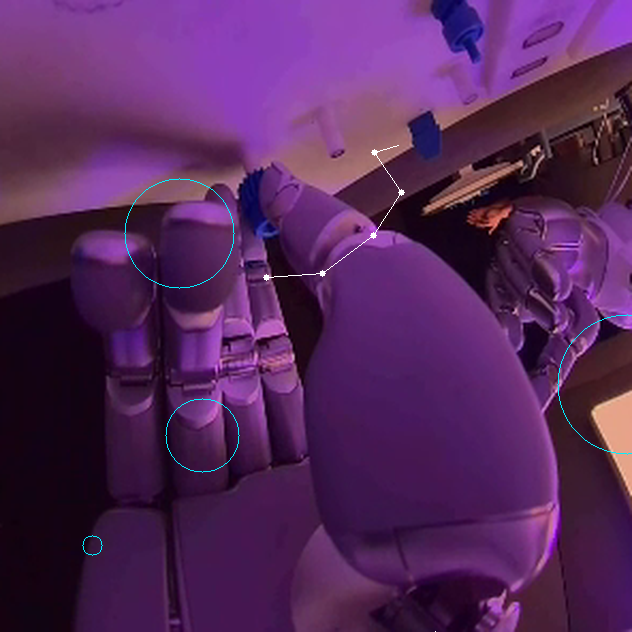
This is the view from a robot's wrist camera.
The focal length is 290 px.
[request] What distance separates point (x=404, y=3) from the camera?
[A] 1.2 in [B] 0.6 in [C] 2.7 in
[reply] C
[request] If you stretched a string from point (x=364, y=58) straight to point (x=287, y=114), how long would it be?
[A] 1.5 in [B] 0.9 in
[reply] A
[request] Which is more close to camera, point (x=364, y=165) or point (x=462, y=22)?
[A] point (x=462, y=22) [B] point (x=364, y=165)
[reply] A
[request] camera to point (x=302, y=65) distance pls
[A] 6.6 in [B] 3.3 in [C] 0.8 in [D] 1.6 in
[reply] B
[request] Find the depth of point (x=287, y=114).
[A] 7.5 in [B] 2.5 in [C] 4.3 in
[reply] C
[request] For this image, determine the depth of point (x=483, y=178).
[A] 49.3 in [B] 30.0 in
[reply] A
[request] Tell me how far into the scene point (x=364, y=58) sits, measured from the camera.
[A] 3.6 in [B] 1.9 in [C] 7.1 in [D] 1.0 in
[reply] A
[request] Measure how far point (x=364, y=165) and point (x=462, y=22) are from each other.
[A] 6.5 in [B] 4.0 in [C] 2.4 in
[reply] A
